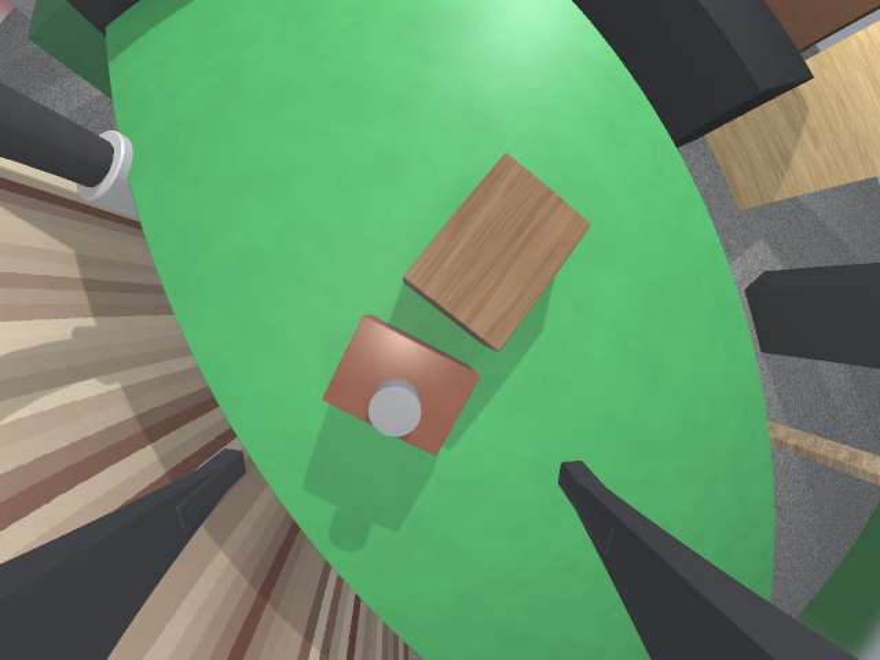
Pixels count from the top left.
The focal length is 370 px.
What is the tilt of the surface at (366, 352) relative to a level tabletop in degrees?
0
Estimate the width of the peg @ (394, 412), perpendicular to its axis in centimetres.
3.7
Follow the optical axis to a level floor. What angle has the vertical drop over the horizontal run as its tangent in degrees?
84
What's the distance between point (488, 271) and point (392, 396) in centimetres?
11.9
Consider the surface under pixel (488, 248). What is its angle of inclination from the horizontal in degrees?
0
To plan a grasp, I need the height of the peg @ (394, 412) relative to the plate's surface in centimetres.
2.7
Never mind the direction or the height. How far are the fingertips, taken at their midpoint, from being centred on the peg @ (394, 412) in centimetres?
1.7
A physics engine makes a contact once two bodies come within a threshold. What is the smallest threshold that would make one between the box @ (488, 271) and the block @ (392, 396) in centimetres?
2.3
